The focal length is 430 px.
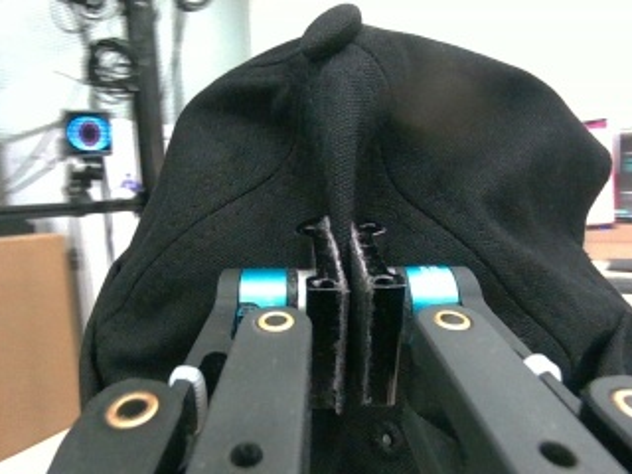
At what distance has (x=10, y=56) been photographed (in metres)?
1.435

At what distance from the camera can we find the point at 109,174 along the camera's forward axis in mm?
1321

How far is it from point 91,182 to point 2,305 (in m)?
0.640

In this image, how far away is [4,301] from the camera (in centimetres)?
149.6

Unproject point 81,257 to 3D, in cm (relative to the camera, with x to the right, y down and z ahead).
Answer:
(-96.3, 8.5, 170.9)

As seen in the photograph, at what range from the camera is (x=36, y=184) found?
4.871 feet

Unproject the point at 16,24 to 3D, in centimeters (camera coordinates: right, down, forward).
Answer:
(-104.0, -73.9, 142.3)

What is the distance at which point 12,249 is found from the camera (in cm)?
152.0

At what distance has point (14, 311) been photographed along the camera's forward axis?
60.01 inches

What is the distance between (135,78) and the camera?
123.6cm

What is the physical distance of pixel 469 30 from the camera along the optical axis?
6.147ft

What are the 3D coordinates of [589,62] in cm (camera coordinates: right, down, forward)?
(105.3, -67.5, 170.3)

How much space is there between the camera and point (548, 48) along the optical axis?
1761mm
